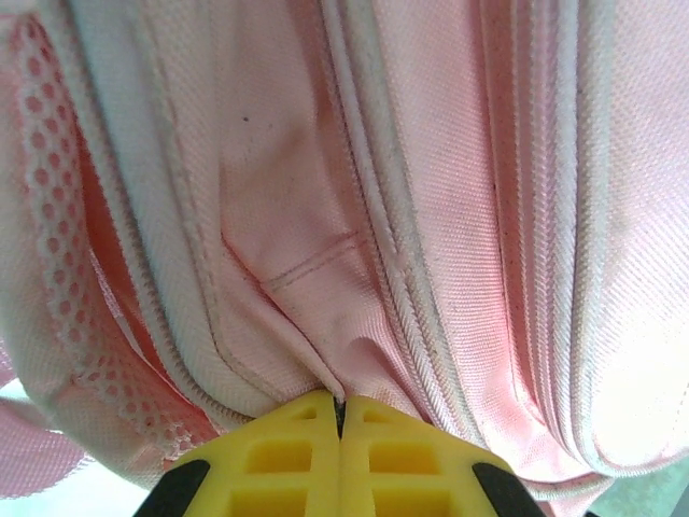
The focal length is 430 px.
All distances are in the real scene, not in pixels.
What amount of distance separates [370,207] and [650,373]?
86 millimetres

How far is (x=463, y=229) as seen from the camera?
8.7 cm

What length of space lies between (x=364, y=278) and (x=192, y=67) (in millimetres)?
49

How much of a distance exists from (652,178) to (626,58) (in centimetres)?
2.3

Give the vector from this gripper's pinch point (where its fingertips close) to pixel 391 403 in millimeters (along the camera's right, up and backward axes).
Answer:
(12, 1, -6)

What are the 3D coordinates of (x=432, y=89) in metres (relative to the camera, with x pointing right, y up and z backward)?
(0.017, 0.030, -0.074)

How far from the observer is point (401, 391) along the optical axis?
0.333ft

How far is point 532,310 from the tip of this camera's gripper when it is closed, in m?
0.049

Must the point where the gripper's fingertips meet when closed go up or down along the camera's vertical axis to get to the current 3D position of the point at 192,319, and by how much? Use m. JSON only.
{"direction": "up", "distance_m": 0.023}

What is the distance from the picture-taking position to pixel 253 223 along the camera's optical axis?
0.273 feet

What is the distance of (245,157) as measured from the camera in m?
0.079

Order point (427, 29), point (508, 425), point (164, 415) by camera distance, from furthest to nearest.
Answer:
point (508, 425) > point (164, 415) > point (427, 29)

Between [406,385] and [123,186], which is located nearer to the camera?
[123,186]

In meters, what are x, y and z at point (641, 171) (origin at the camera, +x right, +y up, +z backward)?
(0.055, 0.016, -0.076)

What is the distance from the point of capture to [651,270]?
0.086 m

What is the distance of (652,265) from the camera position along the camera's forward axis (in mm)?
85

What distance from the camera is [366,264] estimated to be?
0.086 m

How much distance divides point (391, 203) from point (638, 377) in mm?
82

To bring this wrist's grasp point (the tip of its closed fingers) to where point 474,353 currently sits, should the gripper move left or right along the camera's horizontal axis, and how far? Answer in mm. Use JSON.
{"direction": "right", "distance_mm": 31}

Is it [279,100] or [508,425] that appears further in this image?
[508,425]

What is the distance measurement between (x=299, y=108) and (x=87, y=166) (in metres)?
0.041

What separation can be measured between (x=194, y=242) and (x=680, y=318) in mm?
107

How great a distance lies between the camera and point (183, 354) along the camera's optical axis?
0.271 ft

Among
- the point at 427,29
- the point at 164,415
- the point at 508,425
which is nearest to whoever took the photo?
the point at 427,29

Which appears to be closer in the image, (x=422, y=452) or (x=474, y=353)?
(x=422, y=452)

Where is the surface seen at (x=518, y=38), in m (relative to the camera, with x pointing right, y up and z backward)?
(0.029, 0.036, -0.068)

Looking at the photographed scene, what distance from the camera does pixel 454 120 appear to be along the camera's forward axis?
0.255ft
